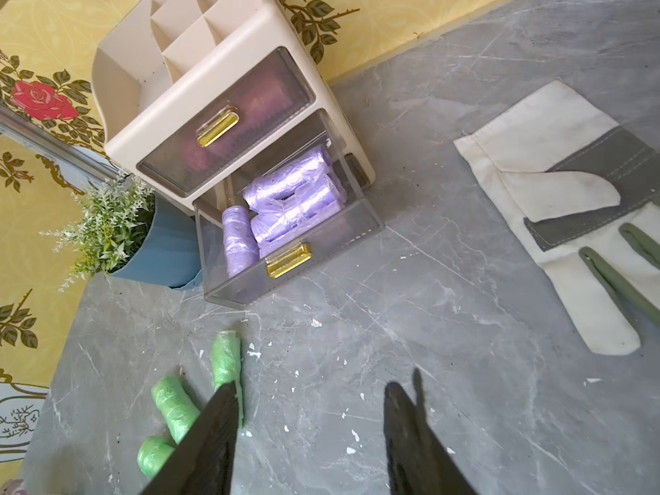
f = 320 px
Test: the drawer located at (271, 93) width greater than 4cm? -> Yep.
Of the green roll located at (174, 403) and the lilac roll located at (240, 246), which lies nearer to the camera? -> lilac roll
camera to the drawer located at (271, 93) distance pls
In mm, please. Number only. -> 304
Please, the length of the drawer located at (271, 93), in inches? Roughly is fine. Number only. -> 7
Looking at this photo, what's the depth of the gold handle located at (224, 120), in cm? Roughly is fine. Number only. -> 31
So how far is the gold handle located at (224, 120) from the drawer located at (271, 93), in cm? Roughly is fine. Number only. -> 5
